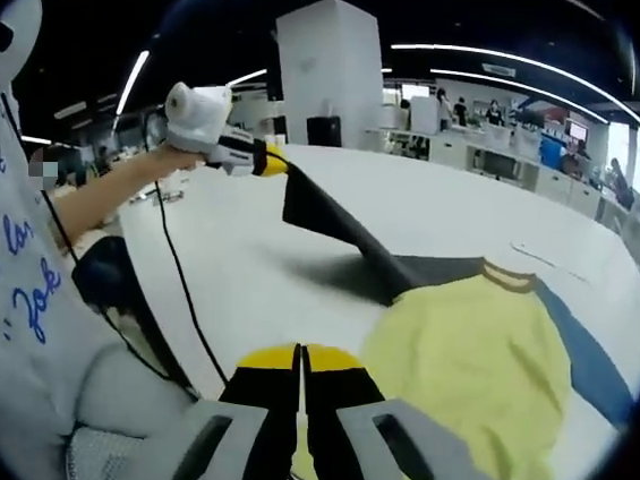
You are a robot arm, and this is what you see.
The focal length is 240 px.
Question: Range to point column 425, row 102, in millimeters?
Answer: About 1950 millimeters.

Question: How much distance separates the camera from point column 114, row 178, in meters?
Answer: About 0.213 meters.

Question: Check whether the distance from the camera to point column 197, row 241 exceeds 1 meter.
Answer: No.

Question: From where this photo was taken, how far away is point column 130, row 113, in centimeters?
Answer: About 364.7 centimeters.

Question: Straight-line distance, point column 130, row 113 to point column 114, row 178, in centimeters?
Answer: About 602.2 centimeters.

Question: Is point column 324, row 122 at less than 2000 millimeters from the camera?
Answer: No.

